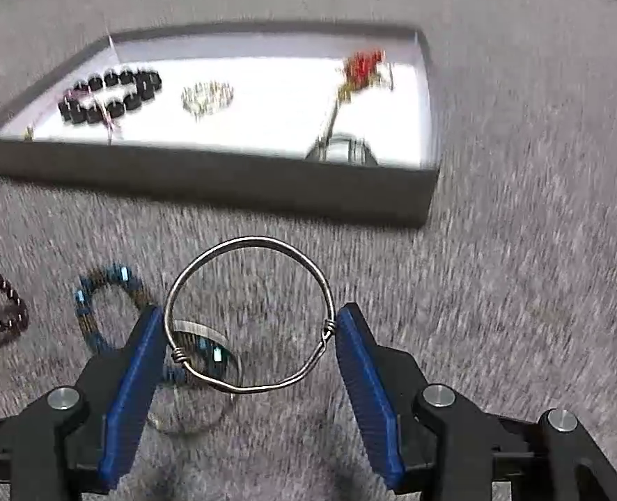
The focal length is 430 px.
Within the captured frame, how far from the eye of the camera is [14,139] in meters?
0.208

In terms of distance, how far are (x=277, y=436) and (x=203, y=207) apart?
116 millimetres

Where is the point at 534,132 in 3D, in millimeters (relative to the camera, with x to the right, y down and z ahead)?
(156, -75, 255)

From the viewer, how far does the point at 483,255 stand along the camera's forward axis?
0.611 ft

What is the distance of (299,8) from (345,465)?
17.98 inches

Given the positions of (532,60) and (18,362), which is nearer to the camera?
(18,362)

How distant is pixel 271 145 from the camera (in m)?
0.250

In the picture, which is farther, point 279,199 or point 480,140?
point 480,140

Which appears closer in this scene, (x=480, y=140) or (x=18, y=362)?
(x=18, y=362)

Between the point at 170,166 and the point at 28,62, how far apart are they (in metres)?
0.362

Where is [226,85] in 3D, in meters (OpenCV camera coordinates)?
(-0.060, -0.124, 0.302)

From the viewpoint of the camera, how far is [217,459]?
14.7 centimetres

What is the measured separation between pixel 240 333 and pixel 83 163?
0.436 ft

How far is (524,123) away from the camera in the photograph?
26.2 cm

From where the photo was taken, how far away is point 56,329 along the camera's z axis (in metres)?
0.169

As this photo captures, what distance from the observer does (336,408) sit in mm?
156

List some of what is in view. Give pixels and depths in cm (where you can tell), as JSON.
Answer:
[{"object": "gray tray", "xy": [211, 174], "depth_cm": 19.7}, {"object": "gray bedspread", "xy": [566, 243], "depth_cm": 18.8}, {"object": "silver wire bangle", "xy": [249, 313]}, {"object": "red brooch", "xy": [364, 66], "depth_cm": 29.0}]

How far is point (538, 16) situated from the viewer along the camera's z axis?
44.0 cm
